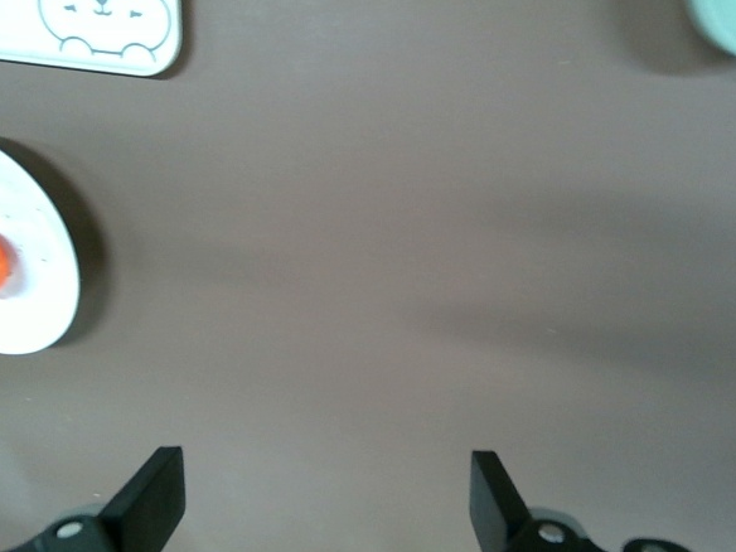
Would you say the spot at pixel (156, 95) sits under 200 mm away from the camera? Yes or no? No.
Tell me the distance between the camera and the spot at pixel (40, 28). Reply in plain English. 404 mm.
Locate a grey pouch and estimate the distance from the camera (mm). No grey pouch in view, so I can't say.
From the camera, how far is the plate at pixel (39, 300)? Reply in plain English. About 497 mm.
